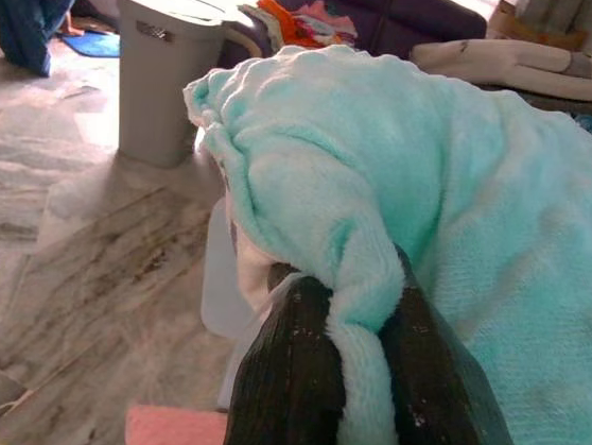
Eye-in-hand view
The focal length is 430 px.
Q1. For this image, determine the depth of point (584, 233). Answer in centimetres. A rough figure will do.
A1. 11

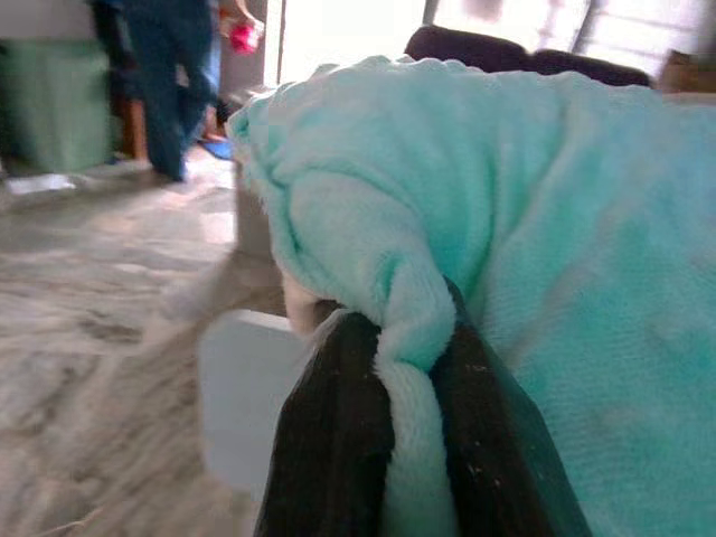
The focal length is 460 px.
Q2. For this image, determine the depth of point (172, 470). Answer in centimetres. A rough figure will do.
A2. 93

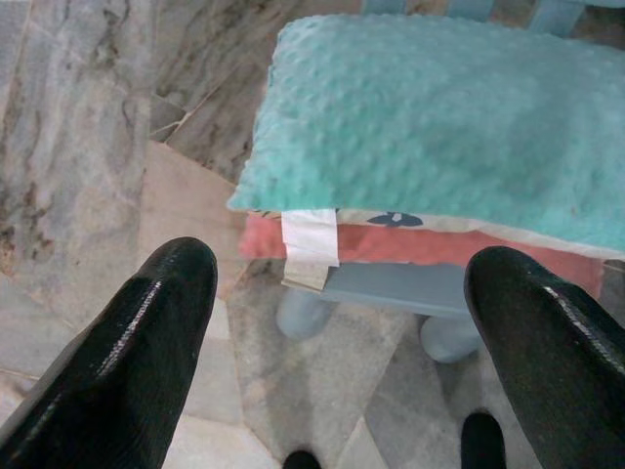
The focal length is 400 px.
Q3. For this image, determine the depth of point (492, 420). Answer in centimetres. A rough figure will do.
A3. 68

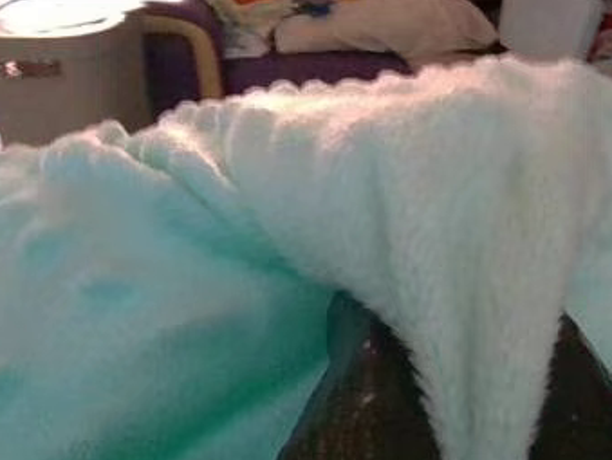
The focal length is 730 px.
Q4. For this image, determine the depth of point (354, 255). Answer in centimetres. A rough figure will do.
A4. 8

